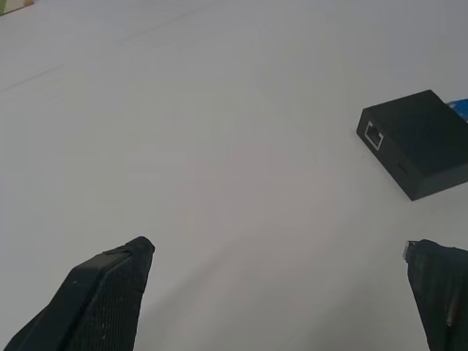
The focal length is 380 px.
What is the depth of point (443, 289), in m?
0.080
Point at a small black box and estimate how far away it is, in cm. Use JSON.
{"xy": [427, 147], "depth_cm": 19.2}
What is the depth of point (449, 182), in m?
0.194
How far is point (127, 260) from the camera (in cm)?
8.5
